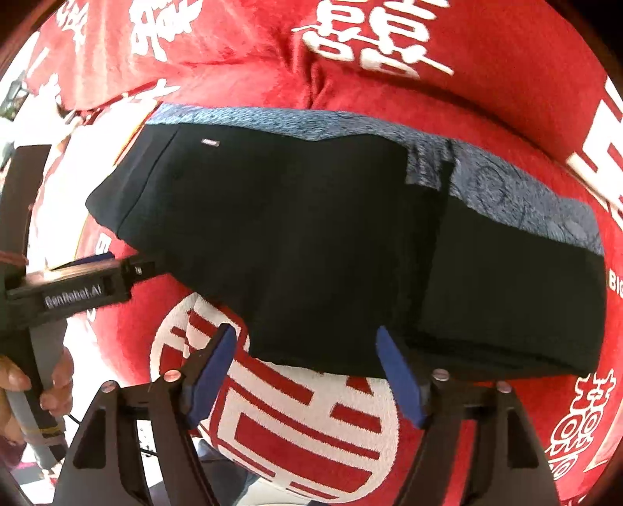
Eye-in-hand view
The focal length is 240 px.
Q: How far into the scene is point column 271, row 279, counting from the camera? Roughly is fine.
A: 17cm
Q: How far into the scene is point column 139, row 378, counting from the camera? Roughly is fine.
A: 22cm
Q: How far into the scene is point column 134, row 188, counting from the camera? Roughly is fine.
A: 21cm
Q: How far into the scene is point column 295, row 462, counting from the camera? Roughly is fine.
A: 16cm
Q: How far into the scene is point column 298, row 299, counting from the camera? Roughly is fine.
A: 16cm
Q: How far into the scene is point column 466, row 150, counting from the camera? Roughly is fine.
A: 14cm
